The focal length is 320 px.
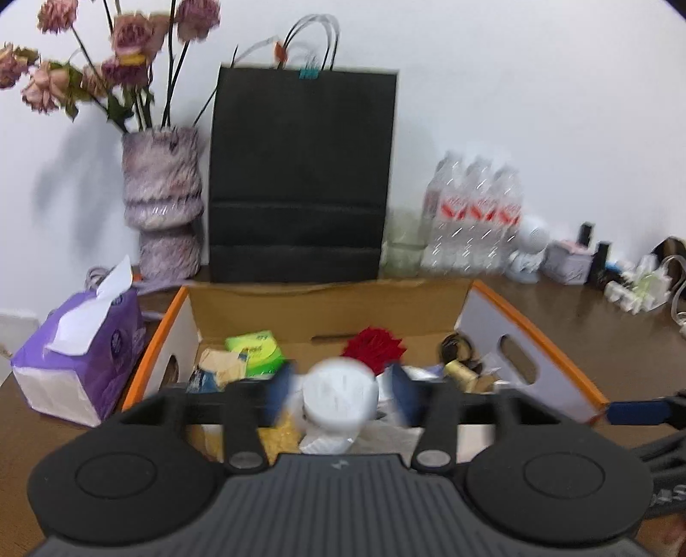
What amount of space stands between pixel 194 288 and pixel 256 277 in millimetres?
160

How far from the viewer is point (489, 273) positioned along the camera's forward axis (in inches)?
23.83

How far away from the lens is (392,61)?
44.8cm

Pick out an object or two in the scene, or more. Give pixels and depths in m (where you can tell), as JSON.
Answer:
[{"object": "white round disc", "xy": [341, 396]}, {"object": "purple tissue box", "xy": [84, 359], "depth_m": 0.182}]

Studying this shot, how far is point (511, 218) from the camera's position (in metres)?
0.540

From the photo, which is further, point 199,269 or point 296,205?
point 199,269

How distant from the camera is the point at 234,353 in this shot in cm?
25.8

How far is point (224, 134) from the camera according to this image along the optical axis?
1.230 feet

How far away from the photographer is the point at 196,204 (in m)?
0.438

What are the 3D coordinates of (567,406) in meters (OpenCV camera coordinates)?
(0.191, 0.100, 0.207)

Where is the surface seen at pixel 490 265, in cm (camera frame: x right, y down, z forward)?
(30.4, -4.5, 60.2)

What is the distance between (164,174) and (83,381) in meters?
0.307

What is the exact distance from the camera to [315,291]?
1.070 ft

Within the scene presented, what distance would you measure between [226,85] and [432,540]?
1.551ft

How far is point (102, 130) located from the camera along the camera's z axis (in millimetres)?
423

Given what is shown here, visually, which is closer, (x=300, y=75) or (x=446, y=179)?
(x=300, y=75)

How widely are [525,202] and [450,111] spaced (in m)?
0.260

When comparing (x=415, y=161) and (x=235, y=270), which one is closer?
(x=235, y=270)
